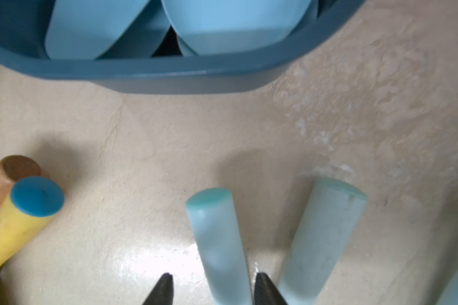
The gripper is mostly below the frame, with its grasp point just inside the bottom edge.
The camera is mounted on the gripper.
Tell me the along-axis distance from the gripper's tips to the dark blue storage box at (x=4, y=26). No need to be exact.
4 cm along the approach axis.
What lateral offset do the fingertips have to make up to be aligned with the dark blue storage box at (x=4, y=26)? No need to be exact.
Just about 9 cm left.
